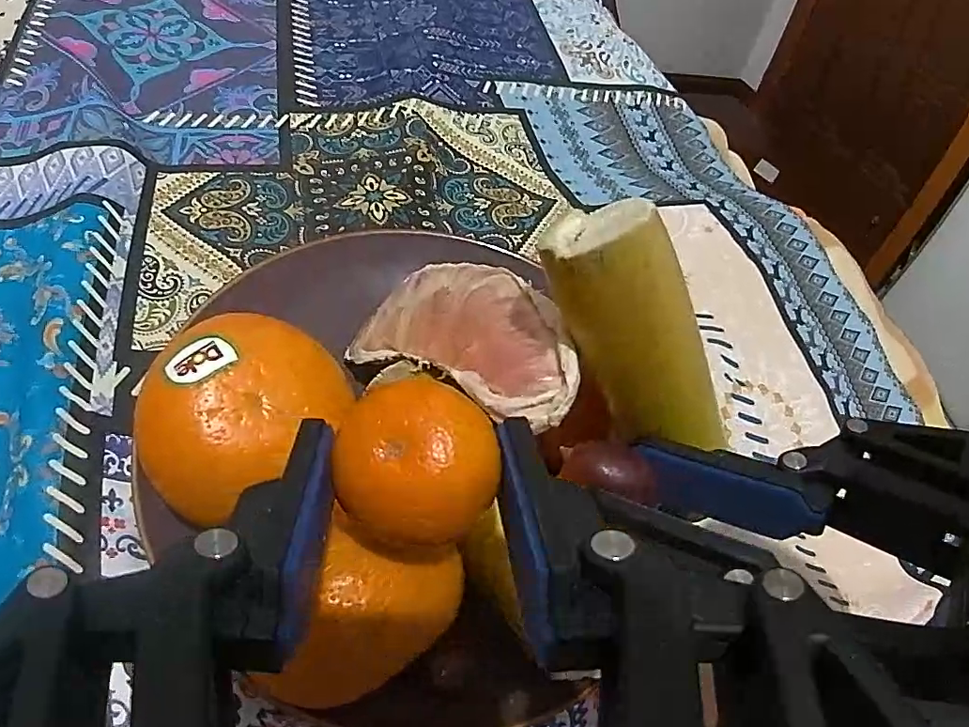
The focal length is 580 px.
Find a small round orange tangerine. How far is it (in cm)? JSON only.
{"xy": [415, 460], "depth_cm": 10.0}
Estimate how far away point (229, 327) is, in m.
0.158
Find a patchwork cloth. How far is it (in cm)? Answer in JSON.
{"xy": [23, 270], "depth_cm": 21.7}
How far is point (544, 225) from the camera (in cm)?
30.8
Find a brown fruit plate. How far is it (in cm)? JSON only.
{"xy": [477, 685], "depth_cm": 14.2}
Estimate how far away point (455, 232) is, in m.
0.297
